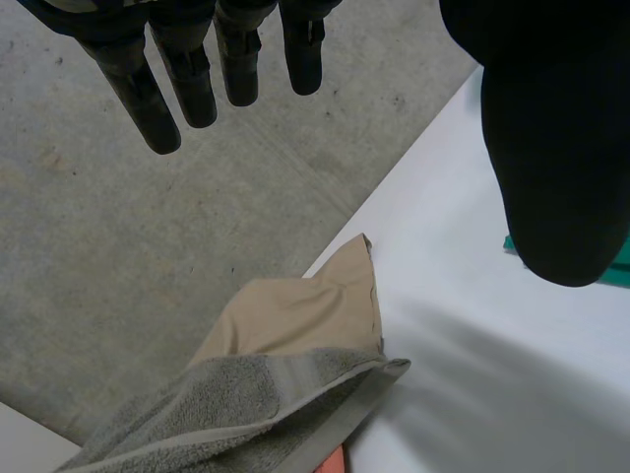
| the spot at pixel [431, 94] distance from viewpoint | 719 mm. |
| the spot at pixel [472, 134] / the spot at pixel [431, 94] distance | 237 mm. |
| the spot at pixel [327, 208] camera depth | 683 mm. |
